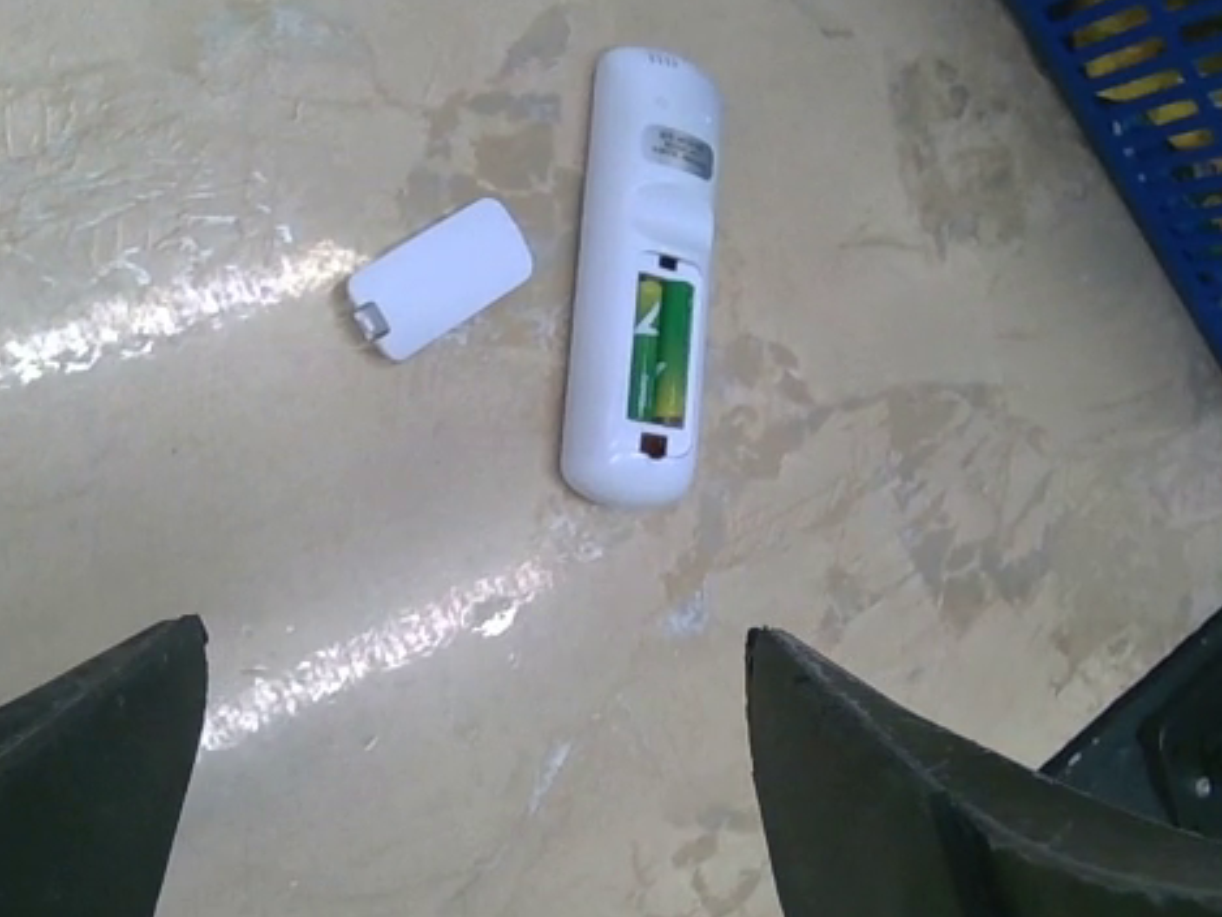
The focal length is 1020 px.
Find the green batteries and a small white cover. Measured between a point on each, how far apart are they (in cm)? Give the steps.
Green batteries: pixel (660, 347), depth ≈ 30.7 cm
Small white cover: pixel (441, 274), depth ≈ 28.8 cm
Offset across the image ≈ 6.7 cm
Depth offset = 30.7 - 28.8 = 1.9 cm
Total distance = √(offset across the image² + depth offset²) = √(6.7² + 1.9²) = 7.0 cm
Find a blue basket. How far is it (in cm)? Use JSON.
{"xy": [1202, 183], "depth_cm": 43.3}
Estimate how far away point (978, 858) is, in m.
0.07
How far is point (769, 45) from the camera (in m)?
0.36
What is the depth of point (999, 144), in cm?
42.4
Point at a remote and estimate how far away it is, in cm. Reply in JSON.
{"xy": [650, 157], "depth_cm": 30.9}
